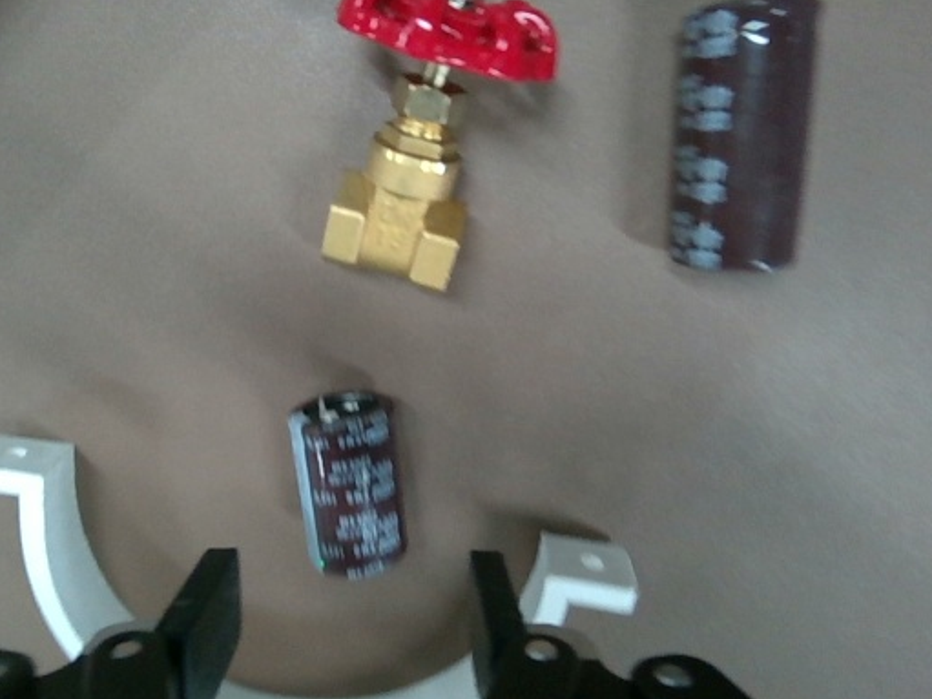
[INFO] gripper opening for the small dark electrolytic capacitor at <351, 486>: 2.9 centimetres
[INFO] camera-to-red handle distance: 14.7 centimetres
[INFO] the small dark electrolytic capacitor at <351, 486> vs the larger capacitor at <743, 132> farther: the small dark electrolytic capacitor
